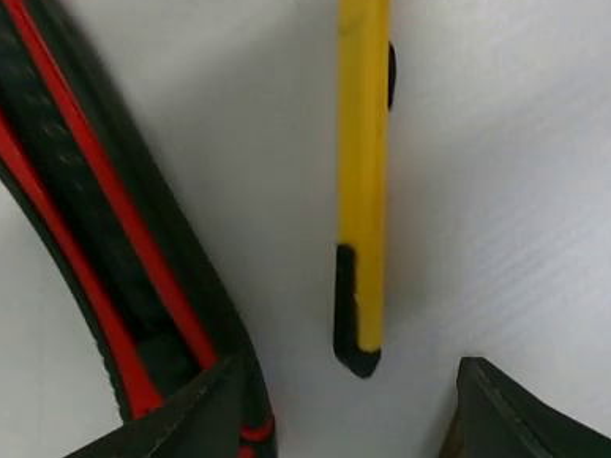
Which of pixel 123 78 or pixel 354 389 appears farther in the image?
pixel 354 389

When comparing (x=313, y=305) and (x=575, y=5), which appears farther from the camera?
(x=313, y=305)

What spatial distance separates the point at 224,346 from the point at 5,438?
3.39 inches

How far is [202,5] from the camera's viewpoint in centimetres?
14.5

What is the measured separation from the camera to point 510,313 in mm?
166

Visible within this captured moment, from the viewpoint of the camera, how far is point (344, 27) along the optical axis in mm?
139

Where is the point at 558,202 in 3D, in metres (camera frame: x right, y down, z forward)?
(0.065, -0.007, 0.154)

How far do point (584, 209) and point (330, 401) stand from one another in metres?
0.089

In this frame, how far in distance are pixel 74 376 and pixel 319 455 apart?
0.249 ft

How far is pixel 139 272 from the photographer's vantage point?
15.3cm

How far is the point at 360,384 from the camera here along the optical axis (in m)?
0.177

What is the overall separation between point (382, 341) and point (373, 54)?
0.078 meters

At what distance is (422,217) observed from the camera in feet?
0.519

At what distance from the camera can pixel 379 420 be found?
0.181m

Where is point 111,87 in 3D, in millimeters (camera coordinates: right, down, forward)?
(-44, -32, 150)

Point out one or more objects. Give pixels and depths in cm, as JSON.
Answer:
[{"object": "yellow knife", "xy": [363, 142], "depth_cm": 14.2}, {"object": "red-and-black knife", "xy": [84, 206], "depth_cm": 14.9}]

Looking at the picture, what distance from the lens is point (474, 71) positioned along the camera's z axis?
14.5 cm
